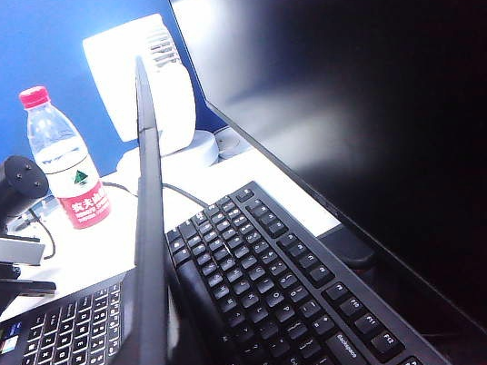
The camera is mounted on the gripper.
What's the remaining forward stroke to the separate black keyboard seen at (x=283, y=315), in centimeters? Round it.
~16 centimeters
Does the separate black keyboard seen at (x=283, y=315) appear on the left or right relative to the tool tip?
right
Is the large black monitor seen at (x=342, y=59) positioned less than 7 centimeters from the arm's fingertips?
no
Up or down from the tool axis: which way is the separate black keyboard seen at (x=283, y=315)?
down
